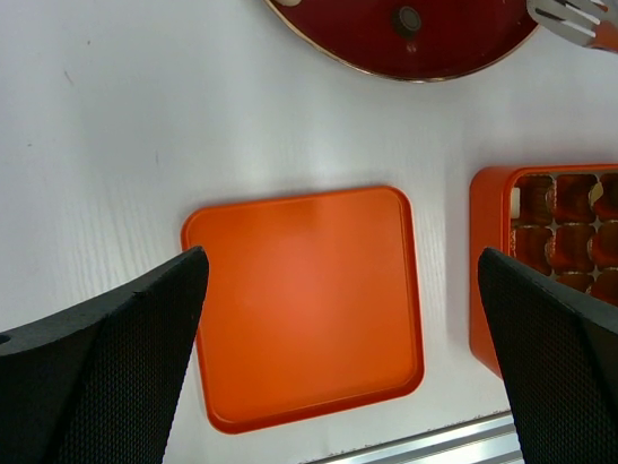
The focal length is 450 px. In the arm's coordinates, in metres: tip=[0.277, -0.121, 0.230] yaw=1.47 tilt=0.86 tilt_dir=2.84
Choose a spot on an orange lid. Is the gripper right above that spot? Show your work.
Orange lid: pixel (310, 331)
Spot straight below the gripper: (284, 215)
Offset right in the picture ≈ 0.022 m
Offset up in the picture ≈ -0.097 m
Picture right, in the arm's axes = (cos(yaw), sin(yaw)) = (cos(1.47), sin(1.47)) = (0.101, 0.995)
Picture up, in the arm's axes = (-sin(yaw), cos(yaw)) = (-0.995, 0.101)
Move = offset right × picture right + offset up × picture up = 0.022 × (0.101, 0.995) + (-0.097) × (-0.995, 0.101) = (0.099, 0.012) m
Goal = tip + move = (0.277, -0.121) + (0.099, 0.012) = (0.376, -0.109) m
Length of the move = √(0.099² + 0.012²) = 0.100 m
Lined up (within 0.02 m)? 0.100 ≥ 0.02, so no
